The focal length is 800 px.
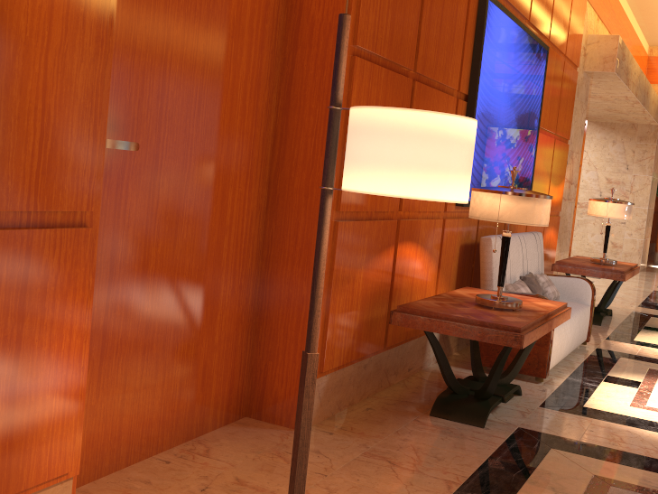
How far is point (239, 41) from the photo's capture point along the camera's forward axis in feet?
11.8

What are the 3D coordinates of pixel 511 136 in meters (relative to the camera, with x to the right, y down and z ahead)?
(1.46, -0.88, 6.33)

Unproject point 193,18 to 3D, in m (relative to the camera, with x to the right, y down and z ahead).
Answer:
(-0.55, -0.94, 3.30)

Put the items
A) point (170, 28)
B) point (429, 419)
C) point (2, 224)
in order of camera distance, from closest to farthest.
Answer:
point (2, 224) → point (170, 28) → point (429, 419)

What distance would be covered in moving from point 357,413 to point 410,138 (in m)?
2.84

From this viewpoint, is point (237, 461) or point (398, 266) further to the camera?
point (398, 266)

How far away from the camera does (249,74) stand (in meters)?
3.71

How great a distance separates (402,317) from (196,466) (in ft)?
4.47

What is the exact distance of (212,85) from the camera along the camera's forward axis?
137 inches

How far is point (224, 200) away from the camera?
3666mm

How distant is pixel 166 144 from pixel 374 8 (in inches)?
52.7

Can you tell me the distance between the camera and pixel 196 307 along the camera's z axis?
11.8 ft

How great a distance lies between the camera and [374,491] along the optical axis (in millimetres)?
3280

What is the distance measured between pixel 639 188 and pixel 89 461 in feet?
44.3

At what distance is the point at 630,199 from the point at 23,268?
1416 cm

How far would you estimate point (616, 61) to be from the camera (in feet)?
29.5

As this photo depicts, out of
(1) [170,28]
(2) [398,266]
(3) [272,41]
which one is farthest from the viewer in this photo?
(2) [398,266]

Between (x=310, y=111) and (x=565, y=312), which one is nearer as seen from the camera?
(x=310, y=111)

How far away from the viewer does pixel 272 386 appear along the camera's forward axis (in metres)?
4.02

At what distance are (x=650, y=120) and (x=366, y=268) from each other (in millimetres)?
11244

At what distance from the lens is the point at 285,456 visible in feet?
11.8

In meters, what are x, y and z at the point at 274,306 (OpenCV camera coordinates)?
(-0.27, 0.30, 3.99)

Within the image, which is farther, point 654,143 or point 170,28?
point 654,143
